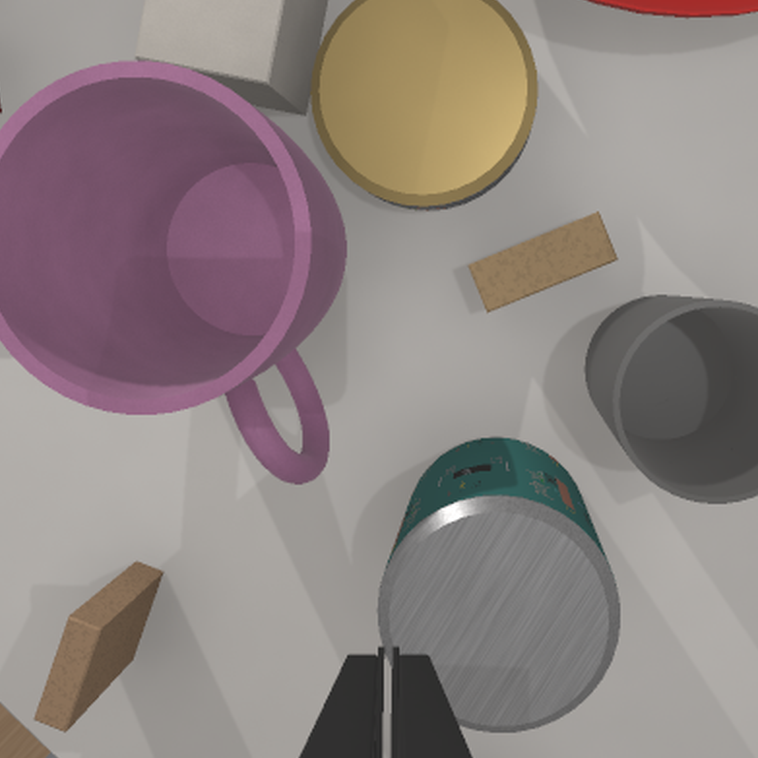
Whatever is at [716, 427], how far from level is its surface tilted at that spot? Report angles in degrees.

88

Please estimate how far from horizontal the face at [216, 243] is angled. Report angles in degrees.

0

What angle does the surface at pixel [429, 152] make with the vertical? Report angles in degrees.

90

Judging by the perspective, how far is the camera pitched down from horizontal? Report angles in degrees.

81

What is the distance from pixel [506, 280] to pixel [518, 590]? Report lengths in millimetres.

116

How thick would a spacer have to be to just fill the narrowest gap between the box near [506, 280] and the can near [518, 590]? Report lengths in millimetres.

52

